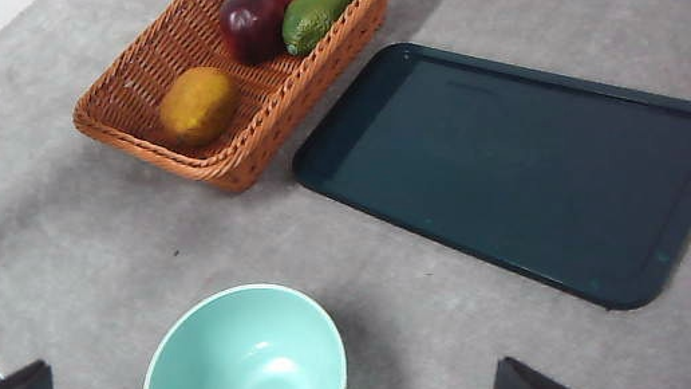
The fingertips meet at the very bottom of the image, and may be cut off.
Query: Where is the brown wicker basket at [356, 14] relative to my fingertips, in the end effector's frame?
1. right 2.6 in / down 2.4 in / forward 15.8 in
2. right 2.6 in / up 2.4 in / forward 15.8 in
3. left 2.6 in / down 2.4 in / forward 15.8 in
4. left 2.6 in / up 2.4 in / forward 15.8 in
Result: 2
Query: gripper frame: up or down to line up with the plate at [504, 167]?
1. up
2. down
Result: 2
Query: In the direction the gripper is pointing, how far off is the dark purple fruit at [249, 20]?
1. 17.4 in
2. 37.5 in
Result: 1
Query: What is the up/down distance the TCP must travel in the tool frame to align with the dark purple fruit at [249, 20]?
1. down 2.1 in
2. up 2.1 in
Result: 2
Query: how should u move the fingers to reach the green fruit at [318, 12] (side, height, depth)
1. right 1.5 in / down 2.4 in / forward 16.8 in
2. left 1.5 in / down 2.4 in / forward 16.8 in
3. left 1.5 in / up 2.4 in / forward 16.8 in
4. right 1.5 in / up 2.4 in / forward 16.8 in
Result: 4
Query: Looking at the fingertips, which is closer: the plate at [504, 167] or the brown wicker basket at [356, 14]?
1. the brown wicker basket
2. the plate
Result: 2
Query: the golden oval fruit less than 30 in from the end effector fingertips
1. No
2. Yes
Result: 2
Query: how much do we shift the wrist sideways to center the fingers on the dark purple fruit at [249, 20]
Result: left 0.8 in
